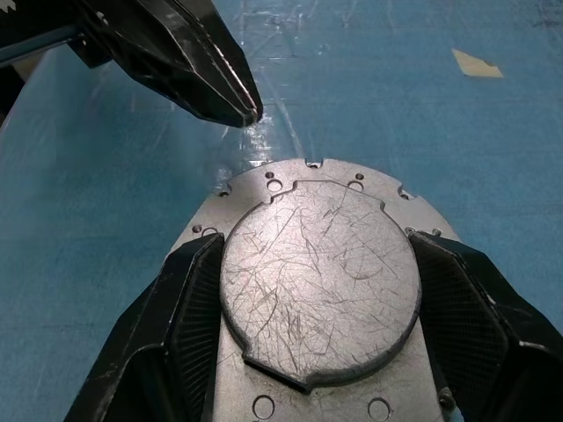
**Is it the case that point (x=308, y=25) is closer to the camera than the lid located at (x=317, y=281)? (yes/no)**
no

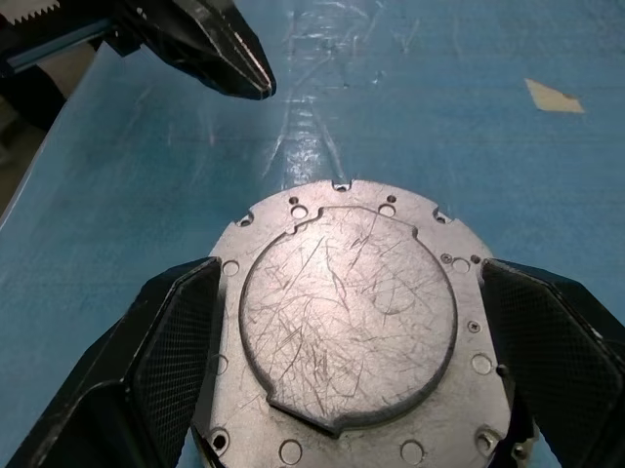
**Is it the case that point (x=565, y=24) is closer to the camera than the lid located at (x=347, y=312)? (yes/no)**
no

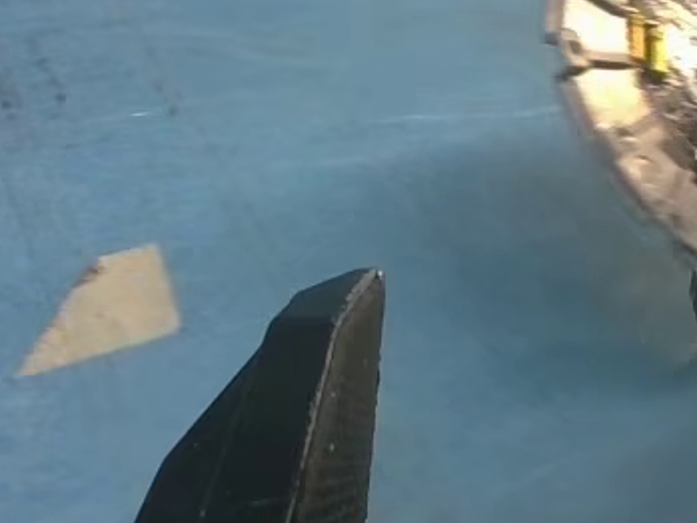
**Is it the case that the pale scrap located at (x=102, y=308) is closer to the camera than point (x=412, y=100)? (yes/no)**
yes

